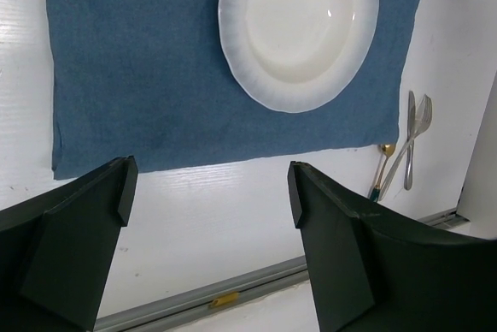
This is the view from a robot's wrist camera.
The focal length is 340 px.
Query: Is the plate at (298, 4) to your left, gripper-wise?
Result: No.
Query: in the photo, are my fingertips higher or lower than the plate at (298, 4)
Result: Lower.
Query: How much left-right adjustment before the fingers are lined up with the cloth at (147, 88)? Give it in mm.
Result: Left: 68 mm.
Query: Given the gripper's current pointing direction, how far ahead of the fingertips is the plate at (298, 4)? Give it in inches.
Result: 10.3 in.
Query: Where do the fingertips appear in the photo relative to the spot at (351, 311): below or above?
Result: Above.
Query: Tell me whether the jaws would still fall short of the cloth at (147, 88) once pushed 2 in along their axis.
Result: Yes.
